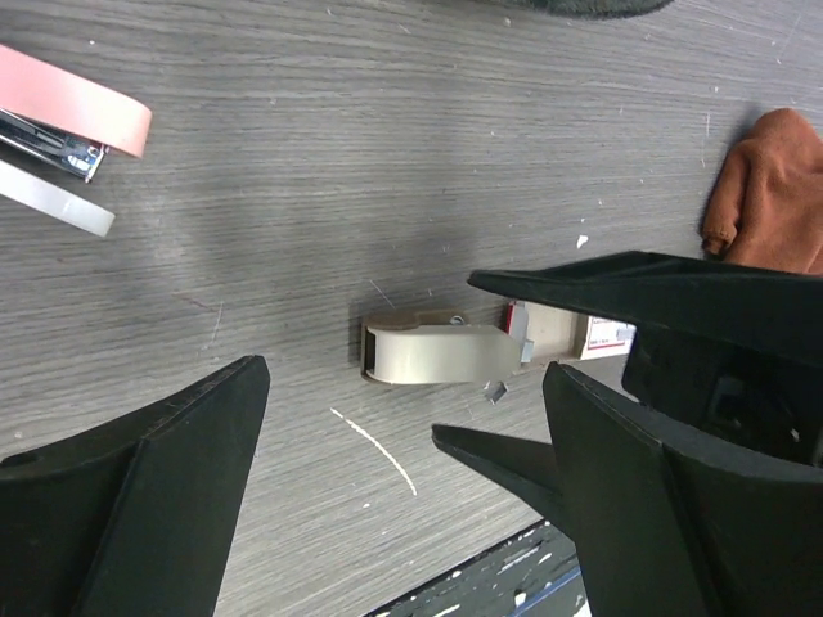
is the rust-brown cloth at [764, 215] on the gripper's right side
Yes.

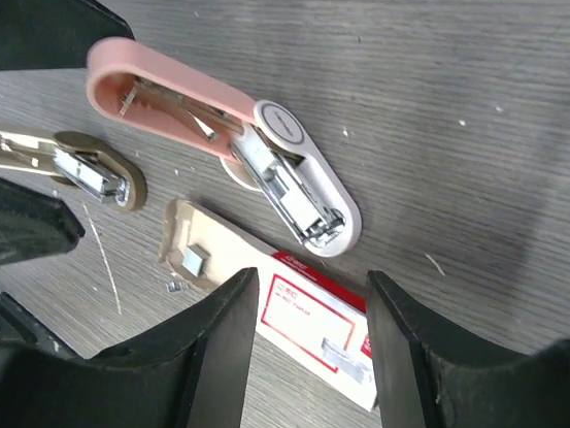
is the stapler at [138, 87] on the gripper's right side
No.

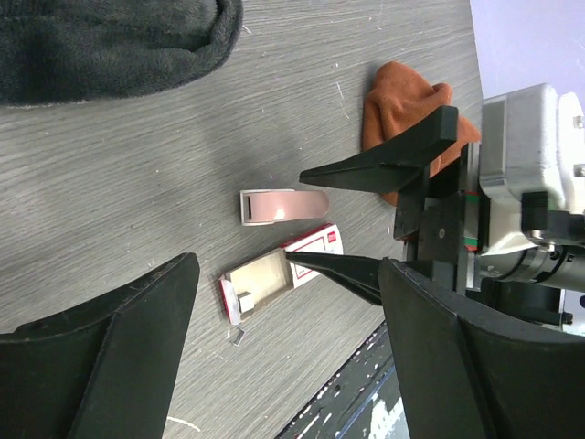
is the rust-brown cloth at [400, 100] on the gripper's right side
Yes.

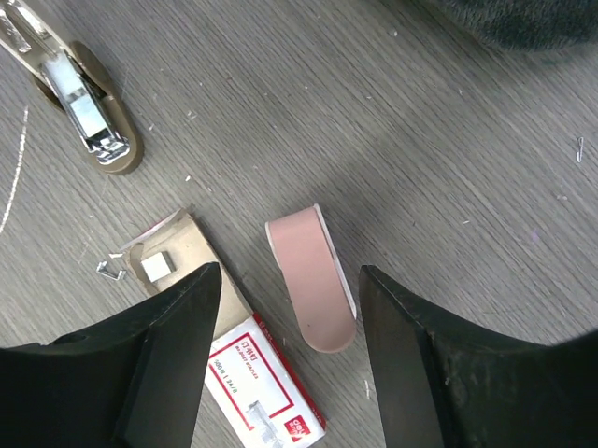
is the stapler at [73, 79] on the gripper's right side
No.

